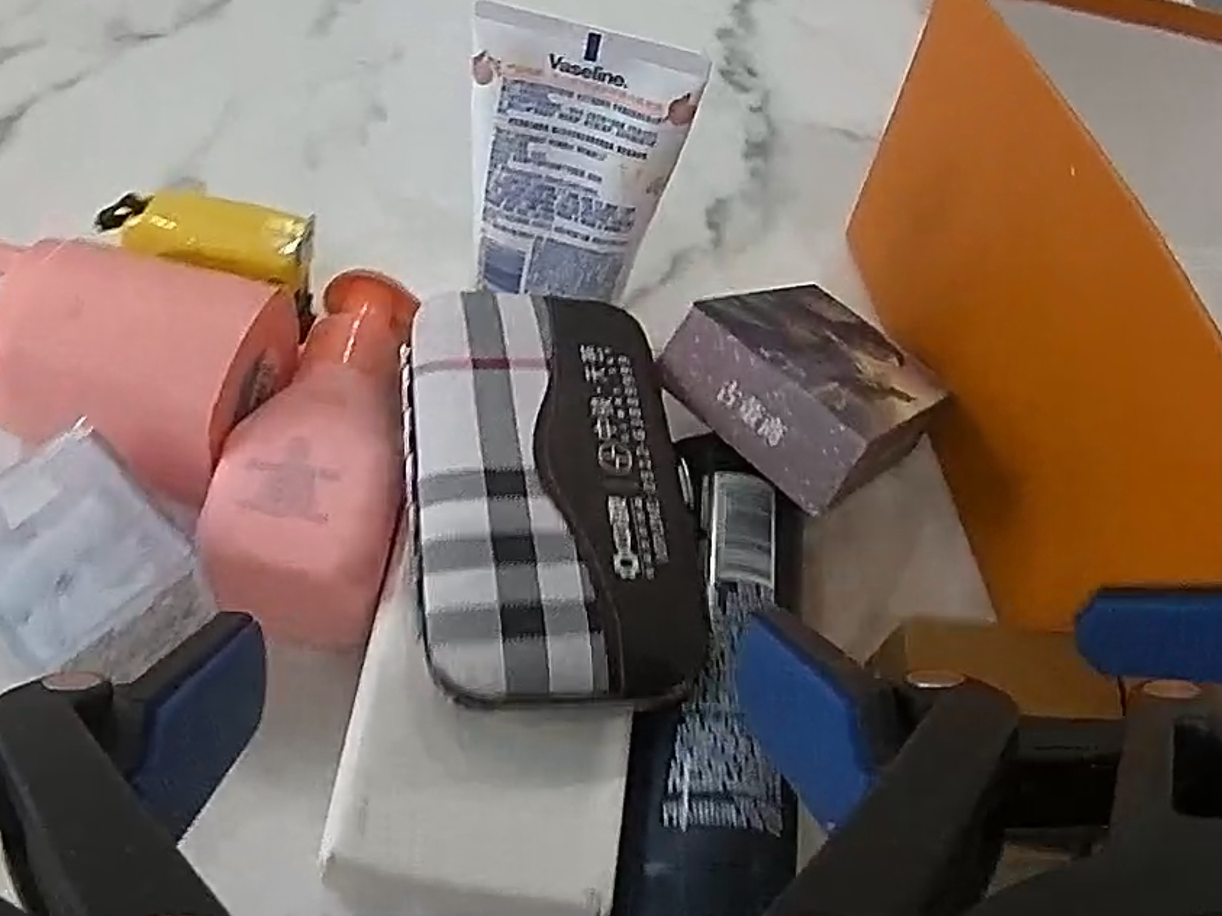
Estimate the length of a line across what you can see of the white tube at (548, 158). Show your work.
Actual size: about 5.0 cm
Edge pixels: (471, 139), (666, 188)
Size in the image = sqrt((666 - 471)^2 + (188 - 139)^2) = 201 px
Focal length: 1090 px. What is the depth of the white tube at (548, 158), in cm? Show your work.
Depth = focal length * actual size / size in the image = 1090 * 5.0 / 201 = 27.1 cm
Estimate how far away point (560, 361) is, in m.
0.253
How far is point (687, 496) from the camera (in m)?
0.247
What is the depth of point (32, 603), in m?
0.204
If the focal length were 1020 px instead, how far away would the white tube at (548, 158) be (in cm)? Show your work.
Depth = focal length * actual size / size in the image = 1020 * 5.0 / 201 = 25.4 cm
